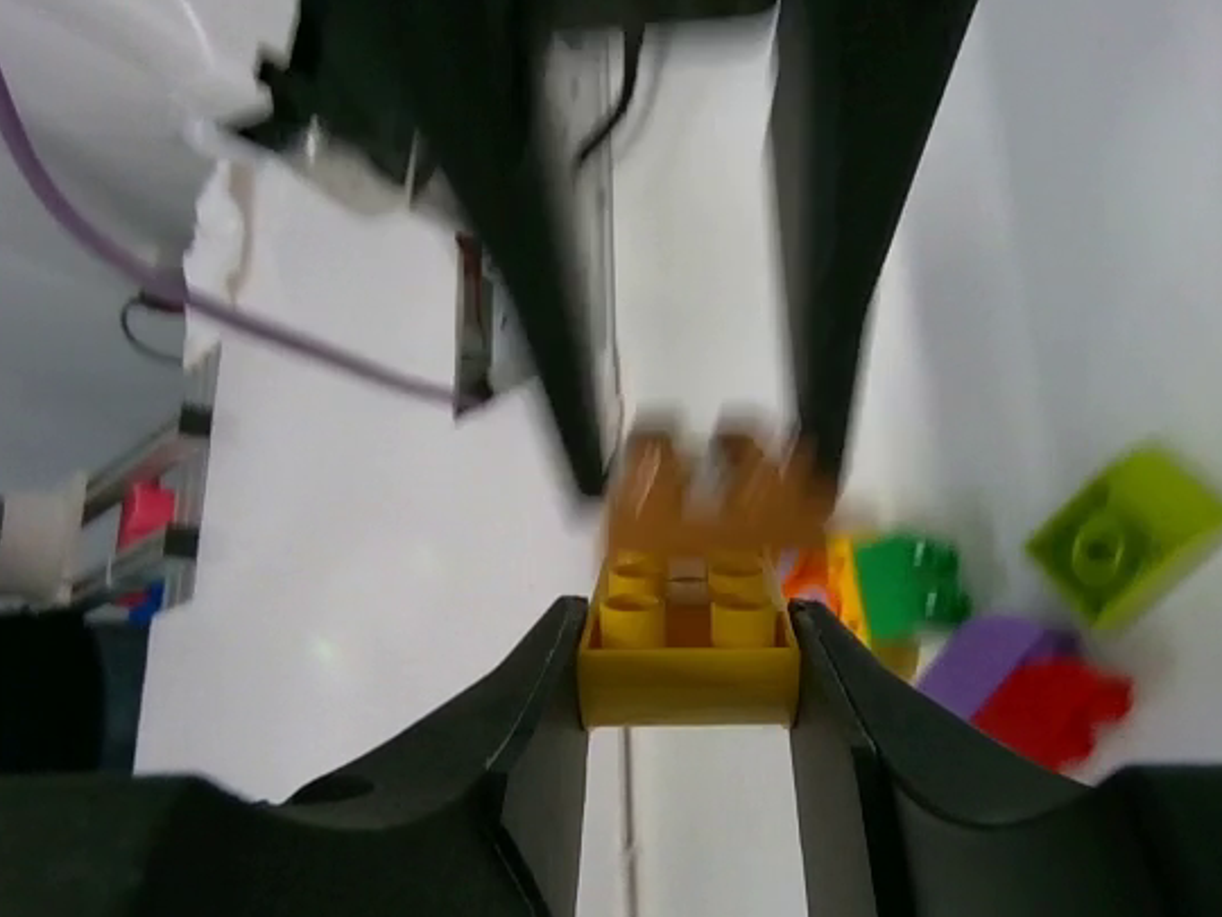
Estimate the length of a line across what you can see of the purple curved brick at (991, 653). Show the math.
Actual span ≈ 1.8 cm
Edge pixels: (971, 621), (1006, 677)
Apparent span = √((1006 - 971)² + (677 - 621)²) = 66 px
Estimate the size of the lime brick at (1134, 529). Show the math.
Actual span ≈ 4.7 cm
Edge pixels: (1061, 595), (1195, 476)
Apparent span = √((1195 - 1061)² + (595 - 476)²) = 179 px
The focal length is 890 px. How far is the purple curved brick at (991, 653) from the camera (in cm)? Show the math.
Depth = focal length × actual span / apparent span = 890 × 1.8 / 66 = 24.3 cm
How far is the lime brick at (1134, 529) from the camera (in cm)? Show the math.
Depth = focal length × actual span / apparent span = 890 × 4.7 / 179 = 23.4 cm
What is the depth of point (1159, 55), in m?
0.276
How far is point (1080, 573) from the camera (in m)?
0.247
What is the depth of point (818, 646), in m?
0.121
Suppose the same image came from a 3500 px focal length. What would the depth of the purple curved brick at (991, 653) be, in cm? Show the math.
Depth = focal length × actual span / apparent span = 3500 × 1.8 / 66 = 95.5 cm
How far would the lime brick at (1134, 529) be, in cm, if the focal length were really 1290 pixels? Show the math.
Depth = focal length × actual span / apparent span = 1290 × 4.7 / 179 = 33.9 cm
